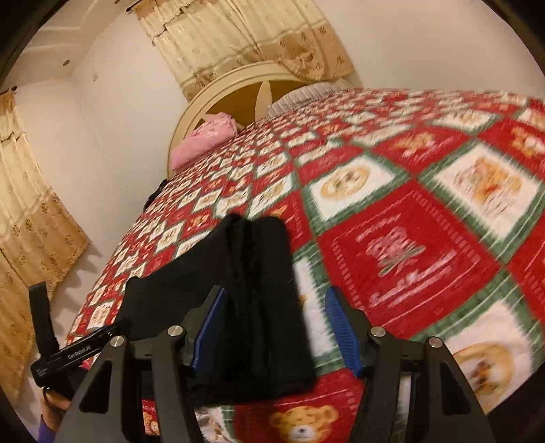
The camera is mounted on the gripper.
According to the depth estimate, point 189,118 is 160cm from the camera.
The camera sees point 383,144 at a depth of 20cm.
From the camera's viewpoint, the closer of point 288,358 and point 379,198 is point 288,358.
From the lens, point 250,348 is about 12cm away.
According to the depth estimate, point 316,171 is 26cm from the camera.
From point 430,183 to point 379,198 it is 4cm.
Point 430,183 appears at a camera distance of 12cm.
